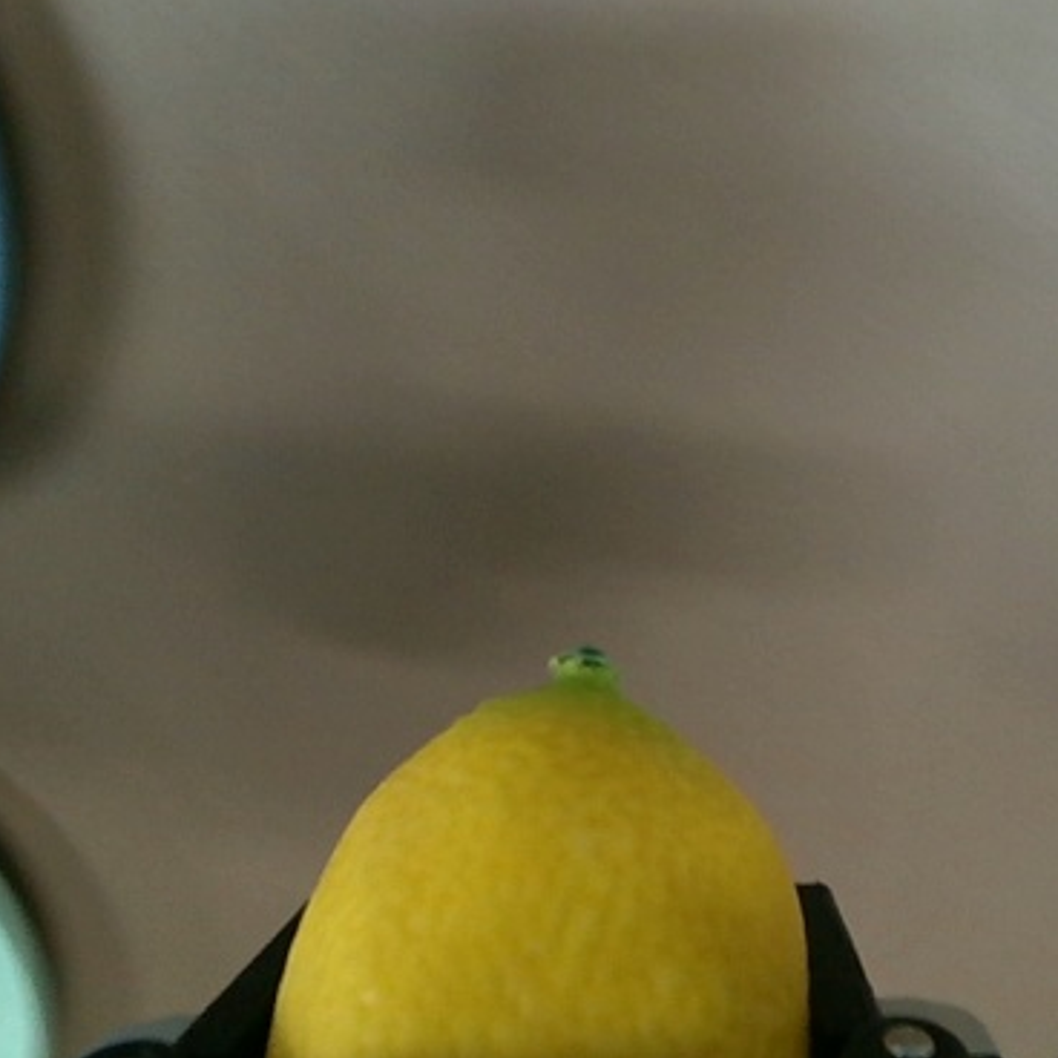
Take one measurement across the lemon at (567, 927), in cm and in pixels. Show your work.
Real size ~ 5.4 cm
Edges: (300, 927), (800, 927)
Apparent size = 800 - 300 = 500 px
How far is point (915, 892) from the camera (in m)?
0.319
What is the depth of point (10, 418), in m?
0.317
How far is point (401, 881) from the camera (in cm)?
11.0
